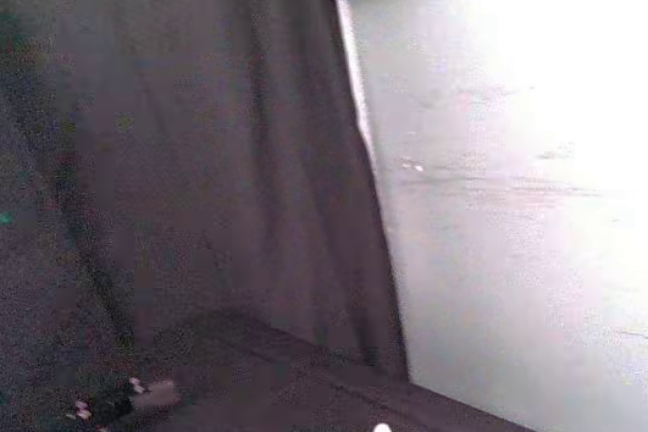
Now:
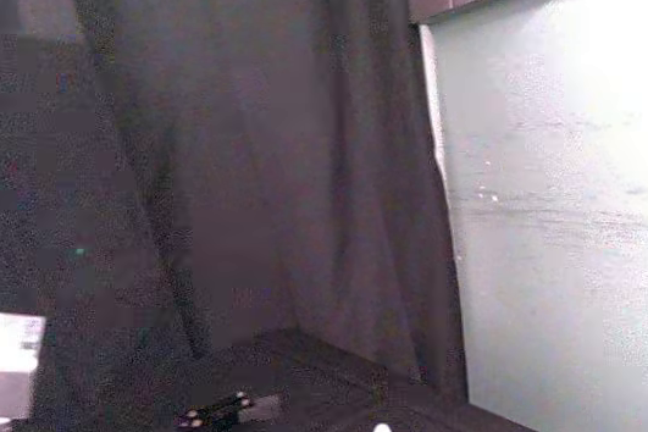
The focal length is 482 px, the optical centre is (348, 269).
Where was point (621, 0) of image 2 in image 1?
out of view
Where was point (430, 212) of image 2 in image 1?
[357, 185]
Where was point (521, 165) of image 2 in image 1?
[441, 133]
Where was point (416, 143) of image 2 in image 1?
[339, 114]
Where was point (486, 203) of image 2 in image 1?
[411, 173]
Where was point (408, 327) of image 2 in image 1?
[343, 302]
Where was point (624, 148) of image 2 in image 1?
[533, 112]
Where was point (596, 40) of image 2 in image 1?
[501, 3]
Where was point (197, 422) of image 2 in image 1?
[84, 413]
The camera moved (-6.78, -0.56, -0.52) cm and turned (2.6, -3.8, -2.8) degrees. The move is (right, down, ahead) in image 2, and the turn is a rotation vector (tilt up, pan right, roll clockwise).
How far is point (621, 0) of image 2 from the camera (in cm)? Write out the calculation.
Match in image 1: out of view, so can't triangulate
Depth by eye ~ 58.1 cm
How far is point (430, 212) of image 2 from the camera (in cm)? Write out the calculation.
Match in image 1: (357, 185)
Lens distortion: small
With the camera's turn undone = (357, 185) rotated by (-2.6, 3.8, 2.8) degrees = (392, 208)
Shift in x = 392 - 430 = -38 px
Pixels from centre = 392 - 348 = 44 px
Depth = (focal length * move right - pixels from centre * move ahead) / shift = (482 * (-6.78) - 44 * (-0.52)) / (-38) = (-3267.96 - (-22.88)) / (-38) = -3245.08 / (-38) = 85.4 cm
